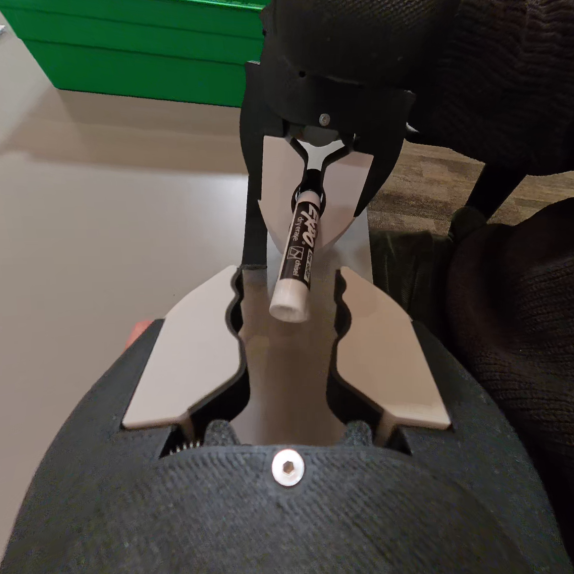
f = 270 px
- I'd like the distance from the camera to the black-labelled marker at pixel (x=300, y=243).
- 153 mm.
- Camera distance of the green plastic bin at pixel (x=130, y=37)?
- 292 mm.
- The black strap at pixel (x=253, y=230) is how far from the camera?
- 256 mm.
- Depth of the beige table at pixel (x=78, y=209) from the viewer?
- 255 mm.
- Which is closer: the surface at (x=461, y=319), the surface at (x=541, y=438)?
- The surface at (x=541, y=438).
